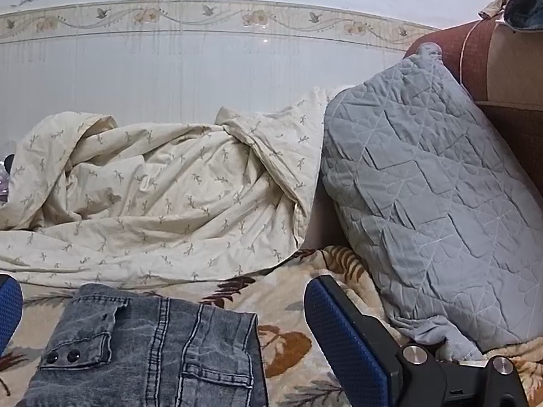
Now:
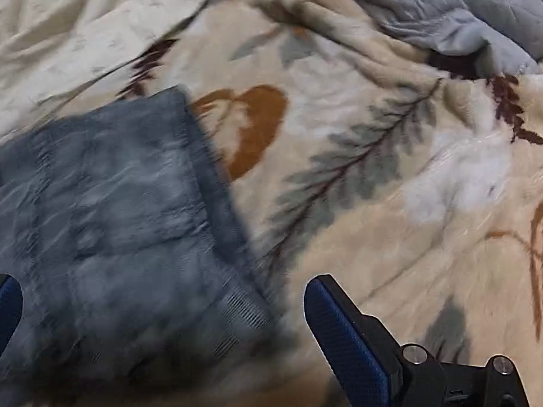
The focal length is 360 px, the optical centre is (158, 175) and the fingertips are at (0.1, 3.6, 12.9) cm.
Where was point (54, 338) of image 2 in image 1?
out of view
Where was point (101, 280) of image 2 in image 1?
[193, 391]
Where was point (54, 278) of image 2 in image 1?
[167, 380]
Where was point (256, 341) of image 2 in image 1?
out of view
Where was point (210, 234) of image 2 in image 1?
[250, 394]
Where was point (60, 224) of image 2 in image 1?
[175, 356]
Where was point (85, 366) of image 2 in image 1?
out of view
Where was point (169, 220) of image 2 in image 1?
[236, 378]
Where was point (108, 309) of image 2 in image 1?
[191, 406]
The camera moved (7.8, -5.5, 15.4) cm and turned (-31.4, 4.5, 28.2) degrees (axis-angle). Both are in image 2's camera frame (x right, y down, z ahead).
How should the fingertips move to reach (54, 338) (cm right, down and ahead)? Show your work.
Match in image 1: out of view, so can't triangulate
Estimated depth ~ 15.3 cm
Right of the camera ~ -4.9 cm
Down from the camera ~ 7.7 cm
From the fingertips = (right, down, depth) - fingertips = (-4.9, 7.7, 15.3) - (0.1, 3.6, 12.9) = (-5.0, 4.1, 2.4) cm
If I closed now, would that point be between the fingertips? no
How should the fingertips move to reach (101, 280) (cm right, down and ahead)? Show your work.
Match in image 1: (193, 391)
Lens distortion: too large to triangulate
Estimated depth ~ 16.5 cm
Right of the camera ~ -2.8 cm
Down from the camera ~ 5.0 cm
From the fingertips = (right, down, depth) - fingertips = (-2.8, 5.0, 16.5) - (0.1, 3.6, 12.9) = (-2.9, 1.4, 3.6) cm
If I closed now, would that point be between the fingertips? no
